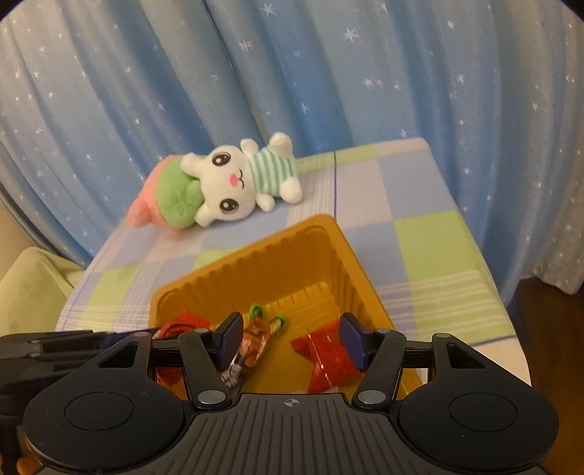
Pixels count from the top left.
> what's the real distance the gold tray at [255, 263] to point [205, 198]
approximately 20.5 centimetres
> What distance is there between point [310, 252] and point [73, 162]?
approximately 92.0 centimetres
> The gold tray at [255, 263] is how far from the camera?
approximately 27.4 centimetres
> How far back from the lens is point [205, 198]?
approximately 42.3 centimetres
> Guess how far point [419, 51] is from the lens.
approximately 39.6 centimetres
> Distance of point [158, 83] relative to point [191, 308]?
approximately 58.6 centimetres
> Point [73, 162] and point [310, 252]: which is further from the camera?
point [73, 162]
